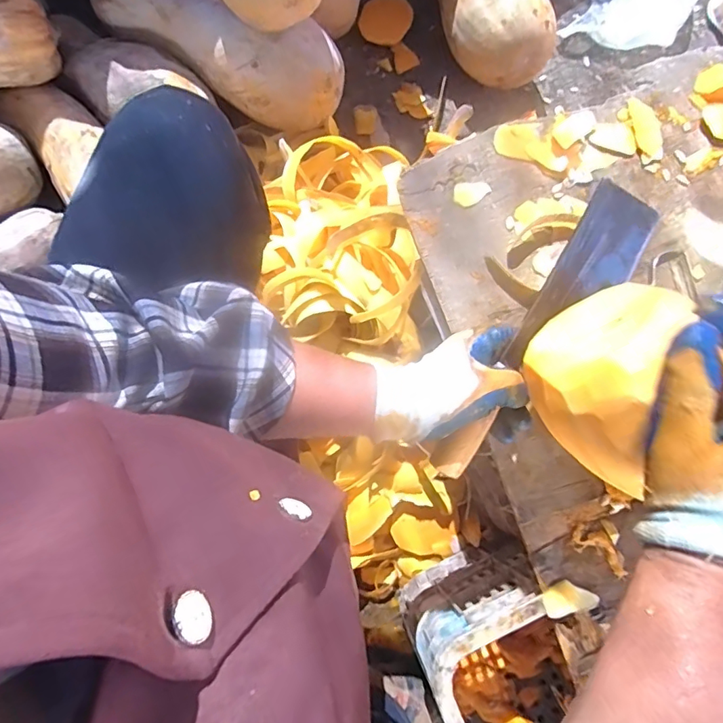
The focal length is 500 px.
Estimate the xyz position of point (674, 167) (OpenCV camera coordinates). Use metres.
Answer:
(0.357, -0.221, 0.567)

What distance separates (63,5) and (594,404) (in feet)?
3.464

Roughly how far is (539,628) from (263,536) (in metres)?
0.612

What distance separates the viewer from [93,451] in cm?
15.8

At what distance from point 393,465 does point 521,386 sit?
33.8 centimetres

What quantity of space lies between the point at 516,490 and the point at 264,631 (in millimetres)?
348

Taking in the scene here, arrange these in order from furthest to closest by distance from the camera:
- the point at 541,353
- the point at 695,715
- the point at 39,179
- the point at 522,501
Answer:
the point at 39,179, the point at 522,501, the point at 541,353, the point at 695,715

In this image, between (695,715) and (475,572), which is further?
(475,572)

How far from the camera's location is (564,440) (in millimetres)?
373

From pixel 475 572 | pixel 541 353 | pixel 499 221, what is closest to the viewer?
pixel 541 353

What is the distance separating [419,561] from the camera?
0.767 metres

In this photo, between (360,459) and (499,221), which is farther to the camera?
(360,459)

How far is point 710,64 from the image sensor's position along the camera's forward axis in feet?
1.927

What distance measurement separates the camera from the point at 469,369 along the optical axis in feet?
1.258

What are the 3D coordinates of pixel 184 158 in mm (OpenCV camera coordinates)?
(-134, -154, 377)

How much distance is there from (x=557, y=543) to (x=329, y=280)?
14.73 inches

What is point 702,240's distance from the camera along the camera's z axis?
0.551 m

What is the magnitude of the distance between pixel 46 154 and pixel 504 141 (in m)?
0.662

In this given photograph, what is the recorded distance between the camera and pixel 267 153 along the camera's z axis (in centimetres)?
82.4

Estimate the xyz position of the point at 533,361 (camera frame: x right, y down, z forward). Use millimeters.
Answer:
(129, 0, 378)

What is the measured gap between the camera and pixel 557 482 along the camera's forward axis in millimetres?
496

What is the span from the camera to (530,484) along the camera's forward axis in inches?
19.32

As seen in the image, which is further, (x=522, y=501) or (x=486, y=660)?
(x=486, y=660)
